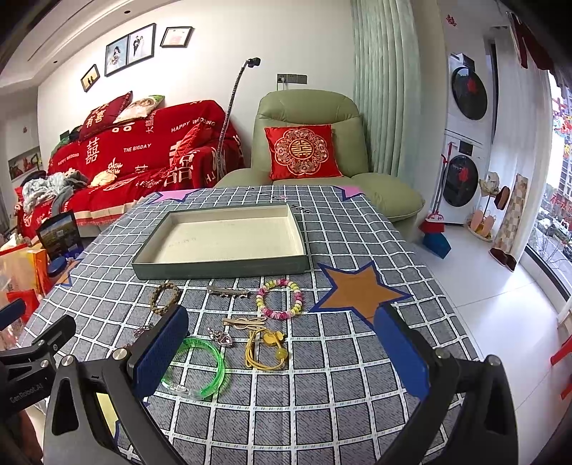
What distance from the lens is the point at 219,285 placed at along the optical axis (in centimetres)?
31.9

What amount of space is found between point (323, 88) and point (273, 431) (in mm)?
2109

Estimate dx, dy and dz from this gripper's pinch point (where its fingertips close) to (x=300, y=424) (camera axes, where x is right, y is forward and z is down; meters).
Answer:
(0.018, 0.026, 0.133)

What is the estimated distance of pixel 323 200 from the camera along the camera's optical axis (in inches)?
23.96

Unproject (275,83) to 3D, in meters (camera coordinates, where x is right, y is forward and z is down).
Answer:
(-0.036, 1.518, -1.385)

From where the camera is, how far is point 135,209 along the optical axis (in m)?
0.59

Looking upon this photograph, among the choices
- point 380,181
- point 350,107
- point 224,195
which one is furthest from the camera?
point 350,107

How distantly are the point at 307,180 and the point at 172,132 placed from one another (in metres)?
1.21

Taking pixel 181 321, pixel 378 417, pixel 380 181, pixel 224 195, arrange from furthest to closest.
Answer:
pixel 380 181 → pixel 224 195 → pixel 378 417 → pixel 181 321

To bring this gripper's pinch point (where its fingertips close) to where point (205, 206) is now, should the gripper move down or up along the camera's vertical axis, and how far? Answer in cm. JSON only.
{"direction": "up", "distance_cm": 14.1}

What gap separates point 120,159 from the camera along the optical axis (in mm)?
1476

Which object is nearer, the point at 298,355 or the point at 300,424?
the point at 300,424

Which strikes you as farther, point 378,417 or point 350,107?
point 350,107

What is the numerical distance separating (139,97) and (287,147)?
5.662ft

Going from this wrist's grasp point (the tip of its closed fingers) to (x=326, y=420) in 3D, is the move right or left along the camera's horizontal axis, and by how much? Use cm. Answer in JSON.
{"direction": "right", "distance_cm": 4.3}

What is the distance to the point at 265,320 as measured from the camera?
269 mm

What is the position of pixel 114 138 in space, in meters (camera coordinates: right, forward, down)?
(-1.527, 1.418, -0.973)

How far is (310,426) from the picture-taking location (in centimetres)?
15.2

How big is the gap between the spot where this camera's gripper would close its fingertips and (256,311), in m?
0.17

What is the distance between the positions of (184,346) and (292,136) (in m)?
1.24

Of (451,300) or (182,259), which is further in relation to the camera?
(451,300)

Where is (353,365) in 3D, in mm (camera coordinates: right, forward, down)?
(81, 209, 134)

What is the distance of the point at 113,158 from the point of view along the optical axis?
1.47 meters

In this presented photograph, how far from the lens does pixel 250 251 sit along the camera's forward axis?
39.2cm

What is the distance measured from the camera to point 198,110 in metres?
1.44

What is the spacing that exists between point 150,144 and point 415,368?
2.02m

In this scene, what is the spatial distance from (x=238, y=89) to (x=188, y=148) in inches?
34.63
